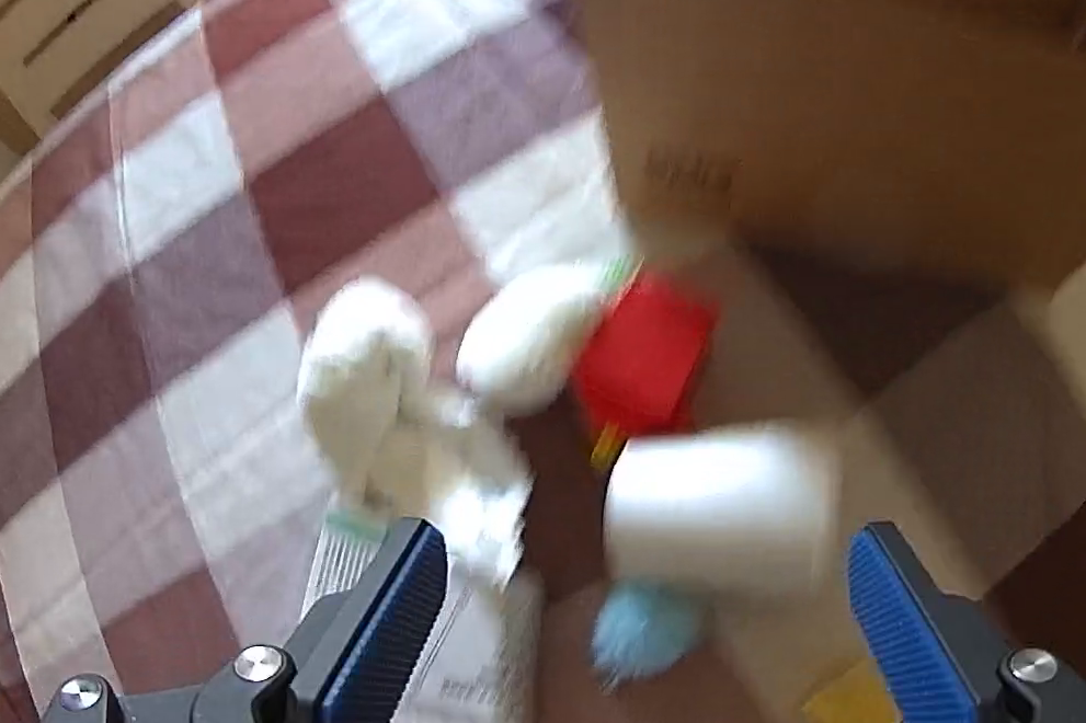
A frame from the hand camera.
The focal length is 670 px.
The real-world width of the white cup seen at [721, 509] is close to 3.2 inches.
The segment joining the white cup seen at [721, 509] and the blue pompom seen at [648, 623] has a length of 2.2 inches.
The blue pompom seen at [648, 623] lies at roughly 9.4 inches from the camera.
